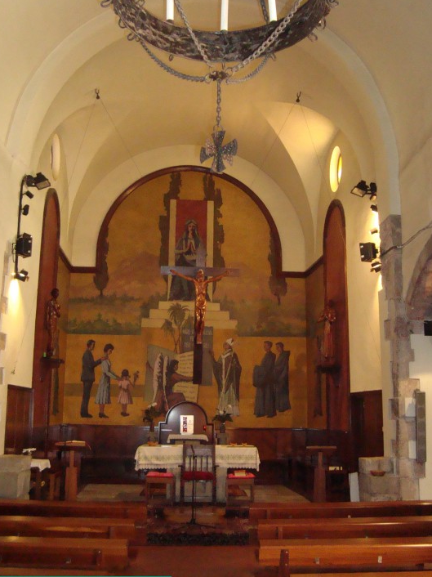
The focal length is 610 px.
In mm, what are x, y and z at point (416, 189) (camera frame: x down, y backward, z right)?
(-1270, -7823, 2572)

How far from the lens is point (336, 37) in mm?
8704

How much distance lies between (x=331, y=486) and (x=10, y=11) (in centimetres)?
850

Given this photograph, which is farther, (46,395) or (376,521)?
(46,395)

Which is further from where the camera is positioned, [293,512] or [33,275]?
[33,275]

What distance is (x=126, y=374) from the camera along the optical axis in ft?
44.5

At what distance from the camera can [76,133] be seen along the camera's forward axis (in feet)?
40.9

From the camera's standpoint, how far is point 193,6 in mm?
9024

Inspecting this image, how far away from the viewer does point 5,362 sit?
336 inches

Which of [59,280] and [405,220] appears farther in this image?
[59,280]

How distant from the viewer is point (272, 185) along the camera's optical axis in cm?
1502

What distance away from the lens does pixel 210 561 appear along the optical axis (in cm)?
632

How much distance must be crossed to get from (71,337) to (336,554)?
34.6 feet

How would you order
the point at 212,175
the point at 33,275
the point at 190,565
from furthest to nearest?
the point at 212,175 → the point at 33,275 → the point at 190,565

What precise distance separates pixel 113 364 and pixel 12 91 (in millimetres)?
6887

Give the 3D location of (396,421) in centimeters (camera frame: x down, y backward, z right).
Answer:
(173, -792, 235)

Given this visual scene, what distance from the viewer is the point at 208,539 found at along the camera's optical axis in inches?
287

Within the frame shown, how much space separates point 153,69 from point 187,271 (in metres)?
3.80

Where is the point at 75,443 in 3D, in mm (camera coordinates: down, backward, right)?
(2319, -9169, -2105)

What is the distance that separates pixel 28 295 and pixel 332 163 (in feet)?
21.7

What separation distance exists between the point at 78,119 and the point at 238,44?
8.40 meters

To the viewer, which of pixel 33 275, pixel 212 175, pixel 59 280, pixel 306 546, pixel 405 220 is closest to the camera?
pixel 306 546

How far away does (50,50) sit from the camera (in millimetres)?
8583
